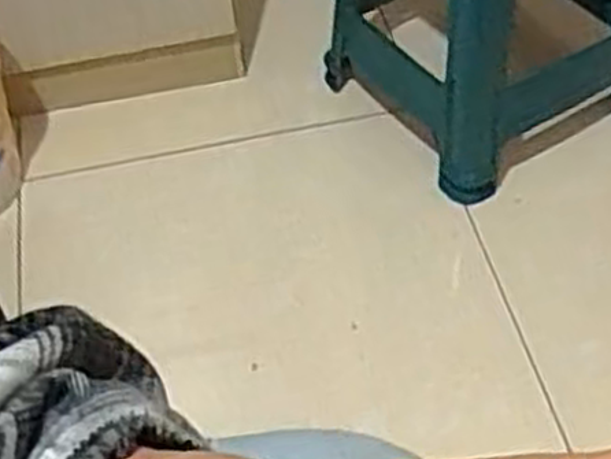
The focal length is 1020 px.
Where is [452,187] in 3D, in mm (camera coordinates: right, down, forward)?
(203, -59, 1410)

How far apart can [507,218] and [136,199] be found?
1.792ft

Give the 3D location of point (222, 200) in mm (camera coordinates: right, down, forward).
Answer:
(-123, -43, 1509)

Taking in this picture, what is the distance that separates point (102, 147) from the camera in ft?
5.086

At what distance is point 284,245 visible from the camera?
1.466m

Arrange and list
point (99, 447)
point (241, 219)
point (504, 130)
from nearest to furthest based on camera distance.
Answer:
point (99, 447), point (504, 130), point (241, 219)

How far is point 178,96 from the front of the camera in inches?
63.32

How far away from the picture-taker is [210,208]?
1.510 m

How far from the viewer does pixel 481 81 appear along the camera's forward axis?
1.320 meters

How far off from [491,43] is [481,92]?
74 millimetres

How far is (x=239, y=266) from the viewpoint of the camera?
1.477 metres

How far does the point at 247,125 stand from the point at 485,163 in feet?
1.248

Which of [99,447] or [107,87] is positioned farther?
[107,87]

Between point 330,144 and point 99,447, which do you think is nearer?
point 99,447

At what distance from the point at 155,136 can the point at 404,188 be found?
39.3 centimetres

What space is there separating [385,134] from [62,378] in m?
1.211

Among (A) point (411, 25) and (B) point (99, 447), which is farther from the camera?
(A) point (411, 25)

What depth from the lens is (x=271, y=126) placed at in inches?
61.00

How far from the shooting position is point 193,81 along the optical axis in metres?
1.625

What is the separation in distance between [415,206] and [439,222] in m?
0.042

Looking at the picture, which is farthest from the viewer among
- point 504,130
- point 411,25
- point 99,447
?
point 411,25

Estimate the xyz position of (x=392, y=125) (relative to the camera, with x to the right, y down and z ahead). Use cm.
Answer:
(13.1, -15.7, 152.5)

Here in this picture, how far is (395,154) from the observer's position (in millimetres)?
1488
